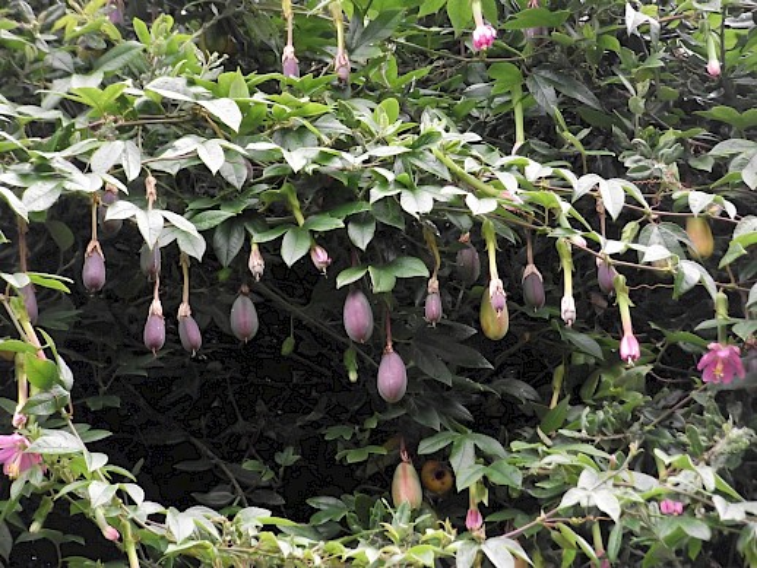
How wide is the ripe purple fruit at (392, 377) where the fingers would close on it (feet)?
0.1 feet

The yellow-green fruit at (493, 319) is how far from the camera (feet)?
6.4 feet

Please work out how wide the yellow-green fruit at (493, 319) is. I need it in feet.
0.1 feet

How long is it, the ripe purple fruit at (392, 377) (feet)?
0.2 feet

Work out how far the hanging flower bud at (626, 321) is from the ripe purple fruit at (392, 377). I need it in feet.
1.0 feet

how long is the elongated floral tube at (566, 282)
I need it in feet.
0.3 feet

